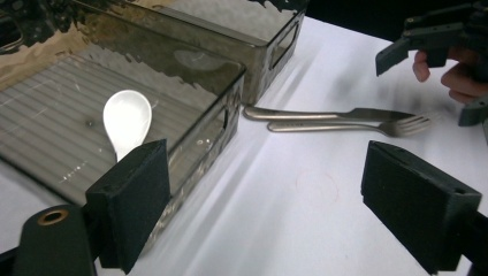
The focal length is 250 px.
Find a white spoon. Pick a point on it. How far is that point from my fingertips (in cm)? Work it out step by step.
Where the fingertips would meet: pixel (265, 154), depth ≈ 11.4 cm
White spoon: pixel (127, 121), depth ≈ 23.6 cm
Forward = object depth − fingertip depth = 23.6 − 11.4 = 12.2 cm
Right of the fingertips ≈ -12.0 cm
Down from the fingertips ≈ -2.3 cm
Straight-line distance = √(forward² + right² + down²) = √(12.2² + (-12.0)² + (-2.3)²) = 17.3 cm
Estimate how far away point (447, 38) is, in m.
0.241
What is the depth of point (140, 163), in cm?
7.7
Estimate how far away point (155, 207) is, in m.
0.085
